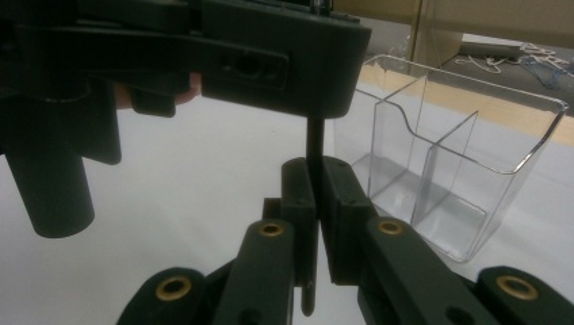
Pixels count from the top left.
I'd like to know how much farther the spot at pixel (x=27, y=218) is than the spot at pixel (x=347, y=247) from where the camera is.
8.0 inches
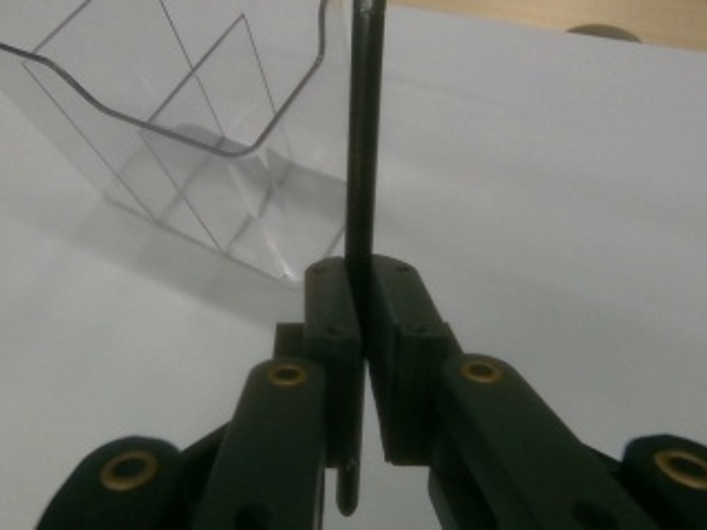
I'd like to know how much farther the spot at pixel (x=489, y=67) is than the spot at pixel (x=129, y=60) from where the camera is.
2.6 inches
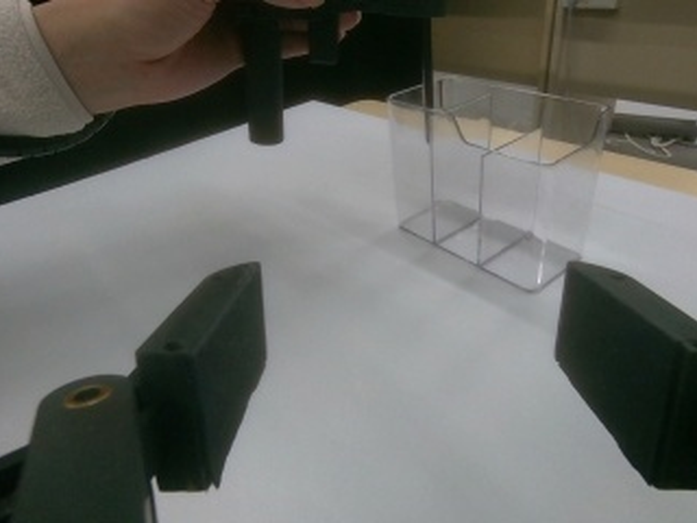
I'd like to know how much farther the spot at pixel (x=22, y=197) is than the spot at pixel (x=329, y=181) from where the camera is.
3.2 inches
